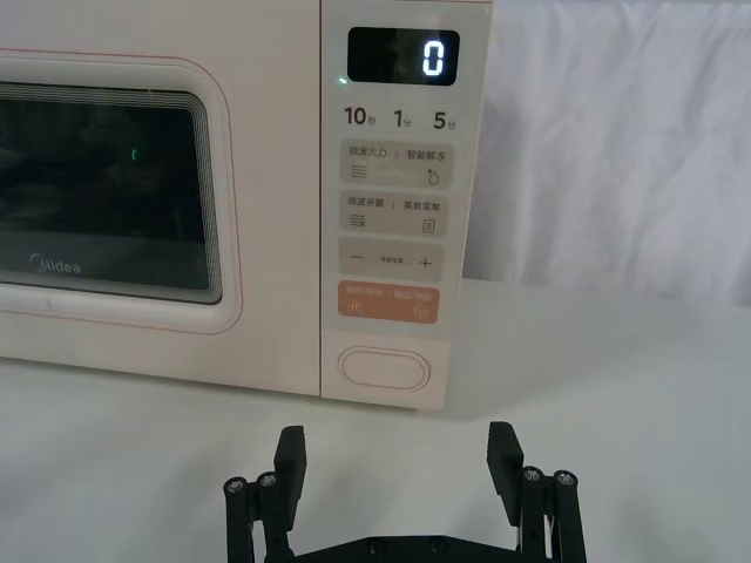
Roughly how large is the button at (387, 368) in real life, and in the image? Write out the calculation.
Actual size ≈ 5.6 cm
Endpoints: (339, 363), (429, 373)
Size in the image = √((429 - 339)² + (373 - 363)²) = 91 px
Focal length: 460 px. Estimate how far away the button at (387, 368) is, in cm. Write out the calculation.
Distance = focal length × actual size / size in the image = 460 × 5.6 / 91 = 28.3 cm
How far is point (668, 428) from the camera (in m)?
0.316
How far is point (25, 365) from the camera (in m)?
0.339
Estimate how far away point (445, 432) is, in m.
0.301
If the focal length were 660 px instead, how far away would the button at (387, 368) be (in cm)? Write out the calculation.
Distance = focal length × actual size / size in the image = 660 × 5.6 / 91 = 40.6 cm
